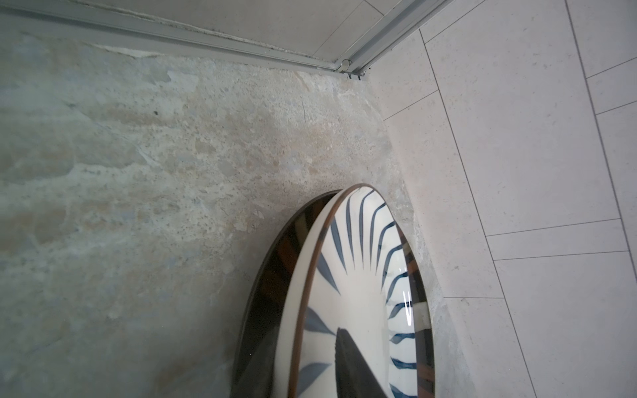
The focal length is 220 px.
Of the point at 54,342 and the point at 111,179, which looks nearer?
the point at 54,342

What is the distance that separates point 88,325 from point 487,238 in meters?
0.43

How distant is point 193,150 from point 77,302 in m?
0.08

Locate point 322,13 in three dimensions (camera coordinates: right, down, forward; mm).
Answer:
(16, -210, 251)

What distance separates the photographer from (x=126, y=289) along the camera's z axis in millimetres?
97

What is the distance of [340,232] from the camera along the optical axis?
14.9 cm

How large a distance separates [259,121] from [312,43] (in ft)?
0.64

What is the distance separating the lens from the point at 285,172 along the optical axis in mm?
175

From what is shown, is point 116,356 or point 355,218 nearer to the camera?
point 116,356

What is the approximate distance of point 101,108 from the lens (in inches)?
4.09

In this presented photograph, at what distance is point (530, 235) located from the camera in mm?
300

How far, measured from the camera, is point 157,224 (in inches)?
4.32

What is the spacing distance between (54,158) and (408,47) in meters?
0.39

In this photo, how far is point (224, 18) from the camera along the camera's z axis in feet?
0.67

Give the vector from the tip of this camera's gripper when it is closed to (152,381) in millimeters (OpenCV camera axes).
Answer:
(-67, 18, 2)

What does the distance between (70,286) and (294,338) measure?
3.52 inches

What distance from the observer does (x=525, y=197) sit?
0.29 meters

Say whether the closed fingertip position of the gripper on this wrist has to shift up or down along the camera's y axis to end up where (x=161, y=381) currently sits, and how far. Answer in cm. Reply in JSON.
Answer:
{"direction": "down", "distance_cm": 2.0}

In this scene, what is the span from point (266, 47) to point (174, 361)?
0.29 meters

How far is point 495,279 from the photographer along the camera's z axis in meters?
0.34

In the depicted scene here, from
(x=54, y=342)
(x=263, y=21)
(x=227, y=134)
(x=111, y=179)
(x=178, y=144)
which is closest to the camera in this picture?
(x=54, y=342)

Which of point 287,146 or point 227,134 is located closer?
point 227,134

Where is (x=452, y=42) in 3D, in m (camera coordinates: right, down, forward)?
(0.187, -0.205, 0.288)

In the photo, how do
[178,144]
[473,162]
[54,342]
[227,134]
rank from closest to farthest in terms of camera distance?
[54,342] < [178,144] < [227,134] < [473,162]

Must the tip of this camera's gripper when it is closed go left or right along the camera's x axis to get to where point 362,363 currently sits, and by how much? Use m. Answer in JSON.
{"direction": "right", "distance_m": 0.017}

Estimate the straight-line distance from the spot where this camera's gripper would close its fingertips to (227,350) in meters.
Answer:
0.05

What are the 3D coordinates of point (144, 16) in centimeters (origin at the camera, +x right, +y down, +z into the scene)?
(-12.6, -14.2, 17.2)
